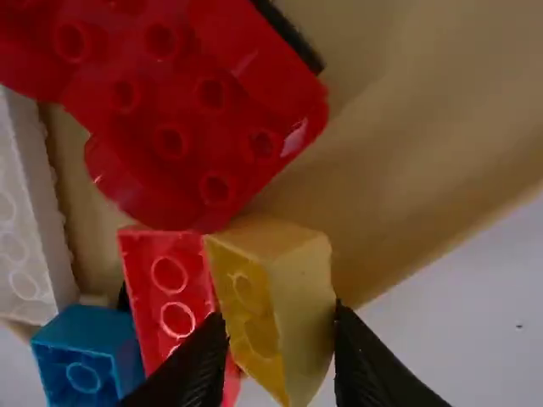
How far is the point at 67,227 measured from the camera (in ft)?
0.409

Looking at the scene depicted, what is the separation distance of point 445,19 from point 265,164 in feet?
0.193

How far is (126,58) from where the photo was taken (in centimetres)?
7.6

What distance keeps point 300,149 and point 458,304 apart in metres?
0.078

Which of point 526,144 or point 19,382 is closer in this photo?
point 526,144

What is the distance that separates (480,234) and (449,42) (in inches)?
2.24

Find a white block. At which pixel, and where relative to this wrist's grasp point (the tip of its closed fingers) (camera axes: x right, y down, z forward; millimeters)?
(25, 246), offset (-89, -21, 20)

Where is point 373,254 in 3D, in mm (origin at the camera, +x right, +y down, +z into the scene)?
(31, 15, 107)

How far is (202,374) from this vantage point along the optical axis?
68mm

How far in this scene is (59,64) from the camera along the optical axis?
0.079 metres

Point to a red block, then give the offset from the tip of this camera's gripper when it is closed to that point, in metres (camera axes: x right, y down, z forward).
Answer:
(169, 296), offset (-0.034, -0.007, 0.006)

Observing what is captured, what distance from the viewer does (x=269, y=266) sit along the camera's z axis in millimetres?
75

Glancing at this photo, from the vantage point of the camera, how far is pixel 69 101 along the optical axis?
0.080 meters

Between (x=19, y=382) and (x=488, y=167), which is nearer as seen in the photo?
(x=488, y=167)

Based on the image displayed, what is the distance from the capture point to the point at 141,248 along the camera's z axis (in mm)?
99

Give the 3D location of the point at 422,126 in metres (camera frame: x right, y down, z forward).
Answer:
(0.040, -0.022, 0.092)

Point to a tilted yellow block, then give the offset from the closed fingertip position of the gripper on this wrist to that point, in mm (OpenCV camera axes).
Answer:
(305,305), offset (6, -10, -12)

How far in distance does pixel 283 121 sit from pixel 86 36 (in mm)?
48

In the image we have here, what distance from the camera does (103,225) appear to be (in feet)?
0.401

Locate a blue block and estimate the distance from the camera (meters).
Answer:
[85,348], 0.104 meters

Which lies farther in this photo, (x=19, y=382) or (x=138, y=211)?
(x=19, y=382)
